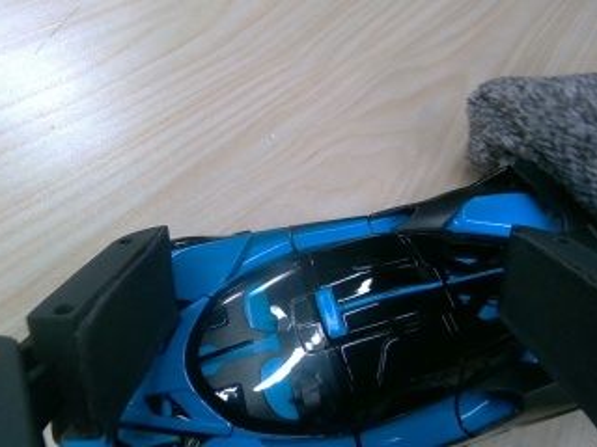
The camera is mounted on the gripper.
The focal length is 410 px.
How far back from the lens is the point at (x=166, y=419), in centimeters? Around 8.3 centimeters
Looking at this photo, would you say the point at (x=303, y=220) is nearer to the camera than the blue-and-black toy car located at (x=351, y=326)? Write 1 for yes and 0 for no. 0
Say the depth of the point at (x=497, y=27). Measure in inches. Around 9.7 inches
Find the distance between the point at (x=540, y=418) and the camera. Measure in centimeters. Around 9.1 centimeters
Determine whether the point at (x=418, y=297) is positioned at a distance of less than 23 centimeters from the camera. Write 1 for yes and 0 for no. 1
